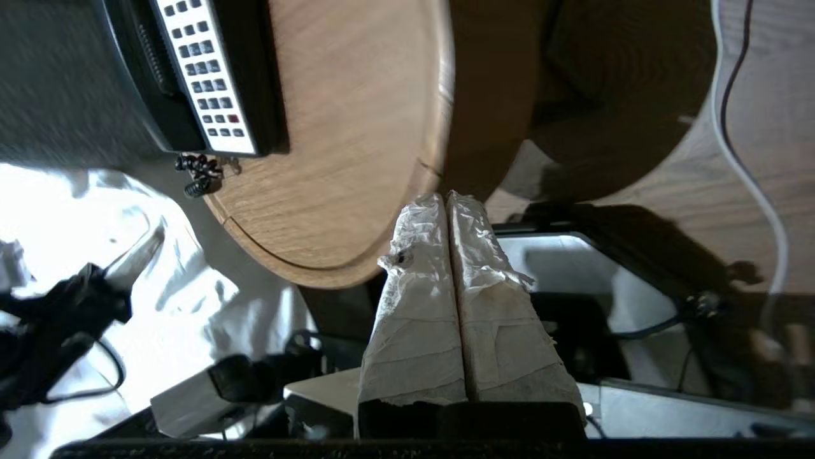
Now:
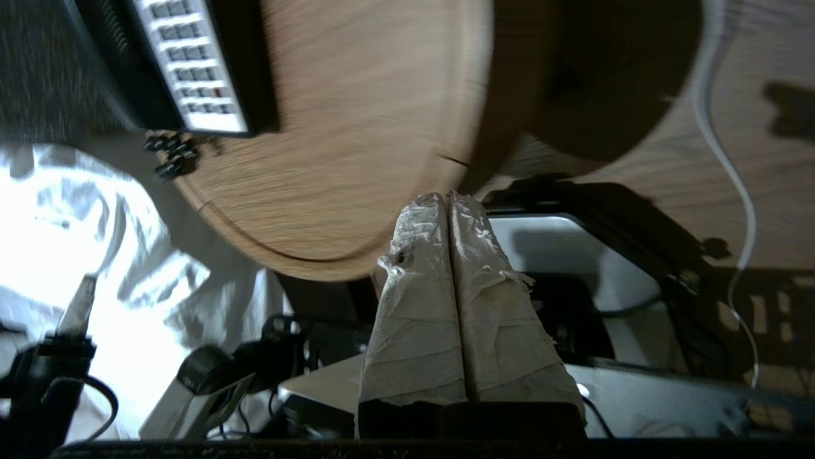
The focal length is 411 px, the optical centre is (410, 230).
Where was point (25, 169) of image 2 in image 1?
[81, 189]
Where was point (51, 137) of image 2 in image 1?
[105, 162]
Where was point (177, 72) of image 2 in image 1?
[200, 103]
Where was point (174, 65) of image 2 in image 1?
[198, 96]
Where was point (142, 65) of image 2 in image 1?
[175, 97]
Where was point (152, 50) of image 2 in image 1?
[182, 83]
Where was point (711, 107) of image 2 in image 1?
[730, 126]
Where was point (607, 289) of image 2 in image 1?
[621, 310]
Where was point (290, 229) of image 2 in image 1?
[297, 239]
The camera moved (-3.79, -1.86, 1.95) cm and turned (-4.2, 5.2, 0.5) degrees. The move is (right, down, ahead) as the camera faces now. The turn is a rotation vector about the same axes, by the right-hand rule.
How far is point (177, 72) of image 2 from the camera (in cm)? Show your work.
Match in image 1: (200, 103)
Lens distortion: small
Corrected for the turn = (200, 103) rotated by (4.2, -5.2, -0.5) degrees = (143, 63)
Disparity in x = 143 - 177 = -34 px
Pixels from centre = 143 - 410 = -267 px
Depth = (focal length * move right - pixels from centre * move ahead) / disparity = (411 * (-3.79) - (-267) * 1.95) / (-34) = (-1557.69 - (-520.65)) / (-34) = -1037.04 / (-34) = 30.5 cm
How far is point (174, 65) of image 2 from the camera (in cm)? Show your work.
Match in image 1: (198, 96)
Lens distortion: small
Corrected for the turn = (198, 96) rotated by (4.2, -5.2, -0.5) degrees = (140, 56)
Disparity in x = 140 - 174 = -34 px
Pixels from centre = 140 - 410 = -270 px
Depth = (focal length * move right - pixels from centre * move ahead) / disparity = (411 * (-3.79) - (-270) * 1.95) / (-34) = (-1557.69 - (-526.5)) / (-34) = -1031.19 / (-34) = 30.3 cm
